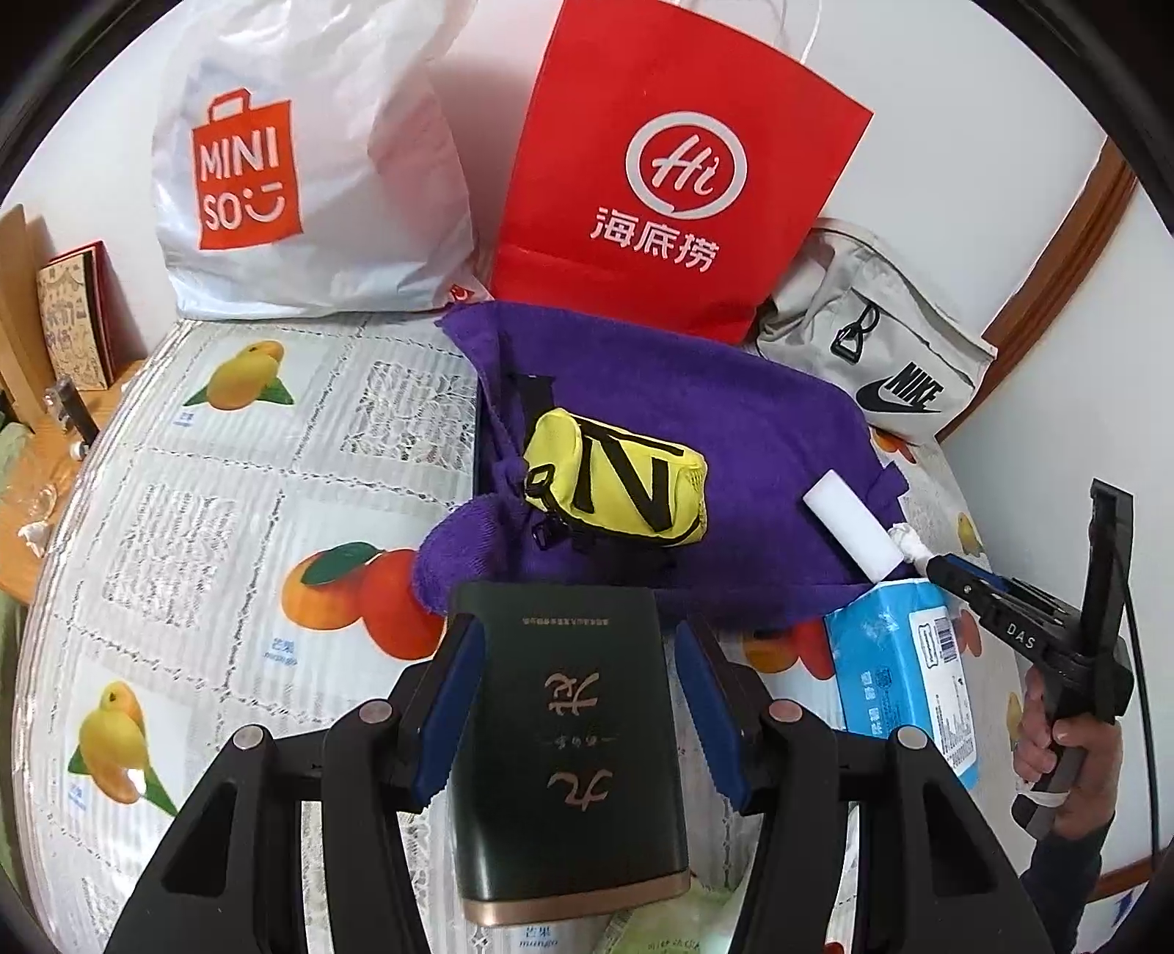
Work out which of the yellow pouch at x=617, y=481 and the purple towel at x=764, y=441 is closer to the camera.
Should be the yellow pouch.
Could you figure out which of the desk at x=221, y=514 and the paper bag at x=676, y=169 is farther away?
I'd go with the paper bag.
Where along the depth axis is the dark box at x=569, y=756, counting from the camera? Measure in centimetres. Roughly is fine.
It's about 13 centimetres away.
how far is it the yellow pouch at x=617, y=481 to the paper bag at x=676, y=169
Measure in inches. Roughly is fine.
9 inches
